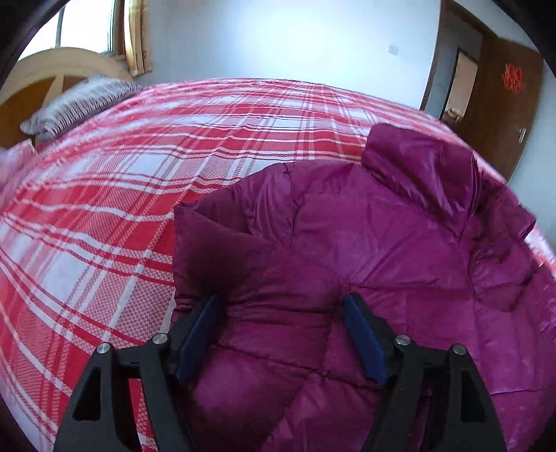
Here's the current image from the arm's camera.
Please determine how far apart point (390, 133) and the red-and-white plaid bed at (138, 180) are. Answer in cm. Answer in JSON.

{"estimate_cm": 26.7}

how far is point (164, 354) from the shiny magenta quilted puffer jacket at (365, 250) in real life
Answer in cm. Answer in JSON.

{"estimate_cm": 11.6}

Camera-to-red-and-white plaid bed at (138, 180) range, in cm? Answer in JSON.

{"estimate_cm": 20.1}

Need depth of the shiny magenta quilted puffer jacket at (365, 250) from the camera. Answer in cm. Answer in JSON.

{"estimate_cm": 12.0}

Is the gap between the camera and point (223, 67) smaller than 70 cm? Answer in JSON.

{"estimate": false}

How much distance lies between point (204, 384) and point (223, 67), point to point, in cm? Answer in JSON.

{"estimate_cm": 221.8}

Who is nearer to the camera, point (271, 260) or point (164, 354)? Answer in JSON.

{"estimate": "point (164, 354)"}

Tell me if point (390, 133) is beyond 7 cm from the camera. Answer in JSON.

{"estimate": true}

